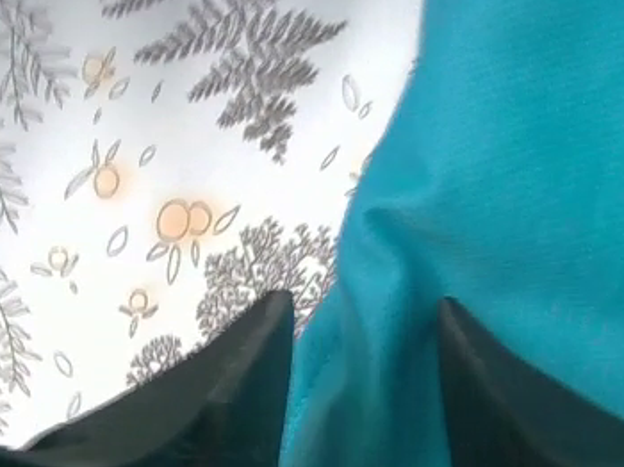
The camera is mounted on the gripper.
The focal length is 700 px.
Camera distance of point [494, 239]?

Depth: 13.3 centimeters.

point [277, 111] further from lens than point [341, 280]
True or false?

true

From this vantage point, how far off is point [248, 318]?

About 12.8 centimeters.

